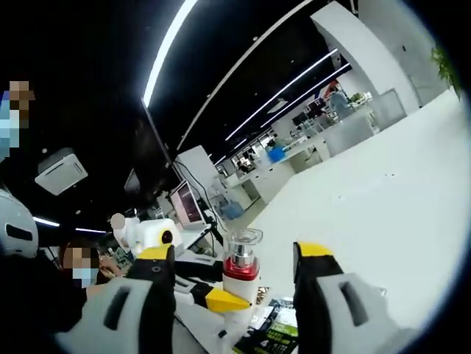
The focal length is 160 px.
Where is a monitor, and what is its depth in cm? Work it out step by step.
Position in the image: (182, 197)
Edge pixels: (177, 186), (193, 224)
Span in pixels = √((193 − 177)² + (224 − 186)²) = 41 px
True span ≈ 21.9 cm
Distance = focal length × true span ÷ span in pixels = 160 × 21.9 ÷ 41 = 85.5 cm
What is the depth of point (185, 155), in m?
4.885
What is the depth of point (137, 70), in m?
1.333
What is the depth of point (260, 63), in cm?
269.5
